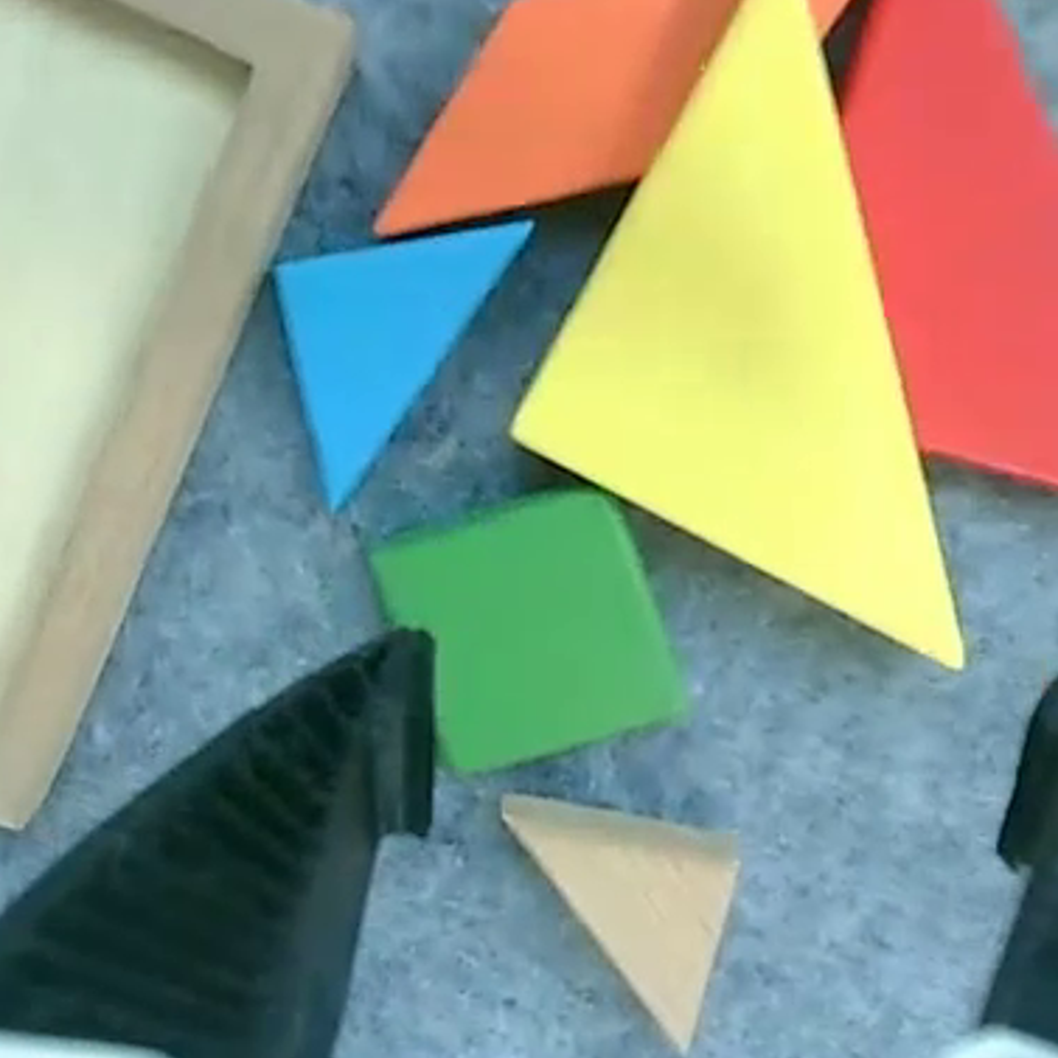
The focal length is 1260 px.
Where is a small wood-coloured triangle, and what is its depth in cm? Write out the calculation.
Pixel: (646, 893)
Edge pixels: (586, 931), (713, 834)
Apparent size = sqrt((713 - 586)^2 + (931 - 834)^2) = 160 px
Physical size: about 2.3 cm
Distance from the camera = focal length * physical size / apparent size = 1260 * 2.3 / 160 = 18.1 cm
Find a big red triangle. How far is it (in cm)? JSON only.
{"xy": [1014, 293], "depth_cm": 16.4}
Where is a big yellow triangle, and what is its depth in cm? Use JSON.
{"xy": [761, 346], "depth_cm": 15.9}
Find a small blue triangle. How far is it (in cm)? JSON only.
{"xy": [383, 332], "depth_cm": 16.5}
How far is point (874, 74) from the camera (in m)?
0.158
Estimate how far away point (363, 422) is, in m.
0.168
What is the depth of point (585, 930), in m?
0.190
